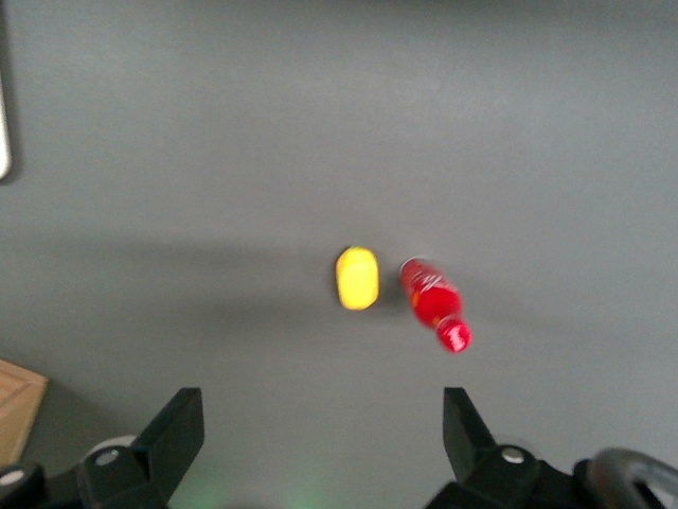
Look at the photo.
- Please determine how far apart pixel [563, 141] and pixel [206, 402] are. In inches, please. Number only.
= 23.2
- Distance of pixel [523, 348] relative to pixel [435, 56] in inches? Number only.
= 15.9
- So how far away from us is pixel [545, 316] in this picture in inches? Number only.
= 22.1
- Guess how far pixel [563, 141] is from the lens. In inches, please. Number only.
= 19.7
